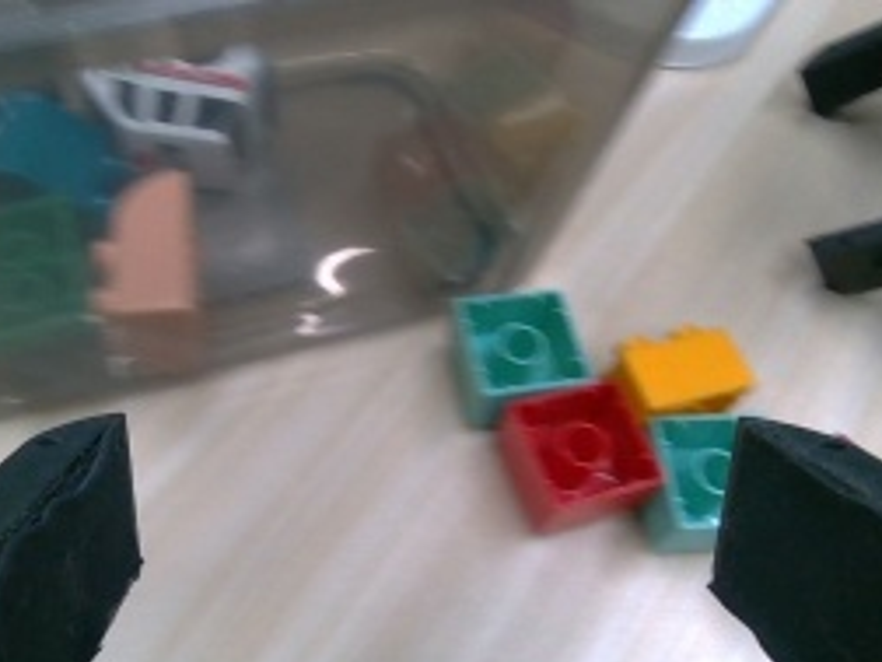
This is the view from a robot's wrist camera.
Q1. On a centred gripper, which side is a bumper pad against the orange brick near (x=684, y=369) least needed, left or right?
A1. left

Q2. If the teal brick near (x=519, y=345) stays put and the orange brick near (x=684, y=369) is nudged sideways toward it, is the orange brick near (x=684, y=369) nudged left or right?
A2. left

